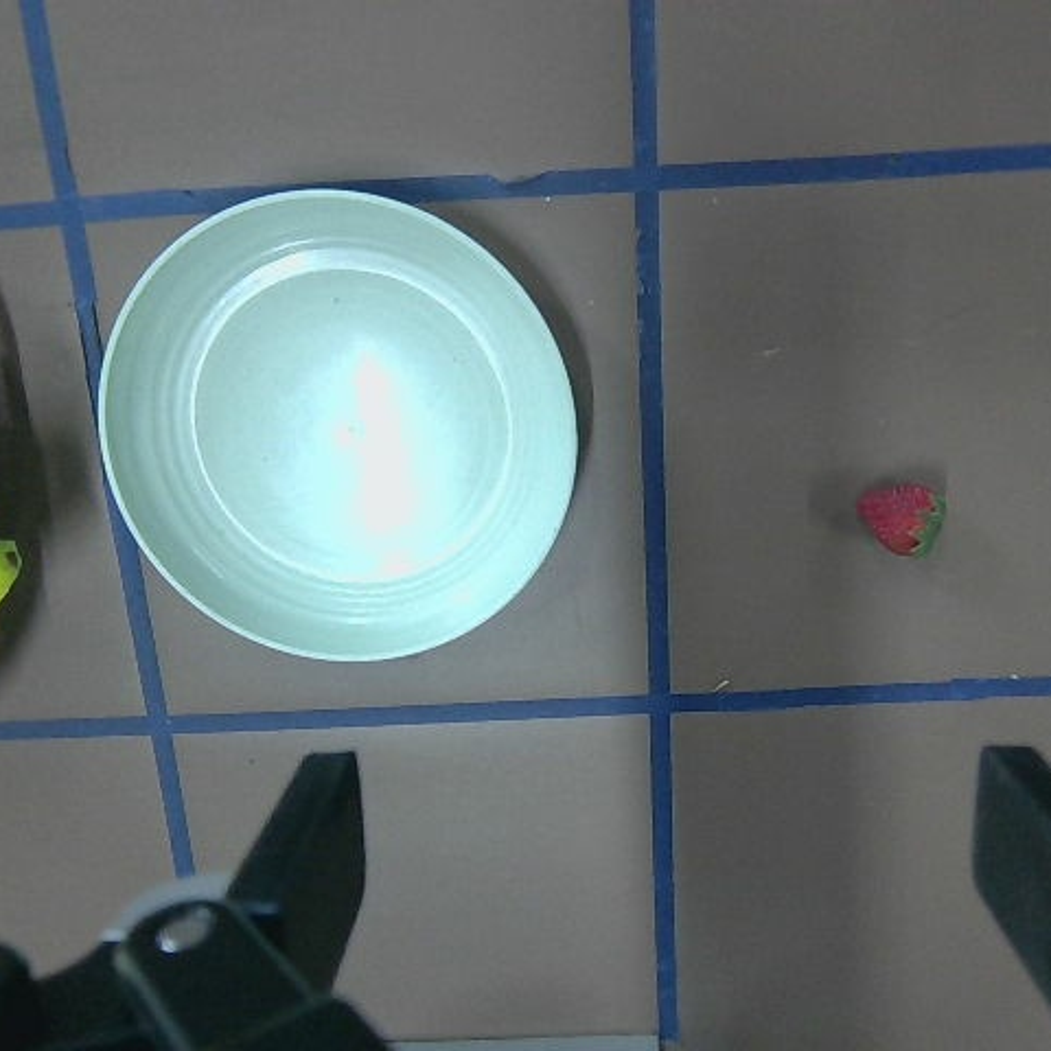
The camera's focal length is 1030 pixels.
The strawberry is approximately thirty-seven millimetres in width.
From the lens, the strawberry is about four hundred thirty-three millimetres away.
